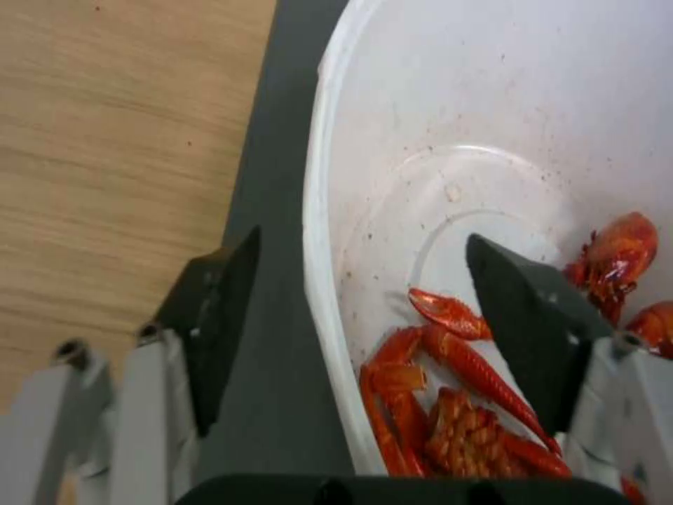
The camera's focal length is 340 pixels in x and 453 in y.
Measured from the camera, the surface at (559, 120) is 201 millimetres away.
Of the surface at (319, 186) and the surface at (617, 153), the one sitting further away is the surface at (617, 153).
The camera is separated from the surface at (83, 171) by 187 millimetres.
The surface at (662, 336) lies at roughly 155 millimetres from the camera.
In this image, the depth of the surface at (474, 90) is roughly 197 millimetres.
The distance from the camera to the surface at (75, 216) is 178 millimetres.
Measured in 3D, the distance from the surface at (617, 153) to the surface at (662, 336) is 81 millimetres.
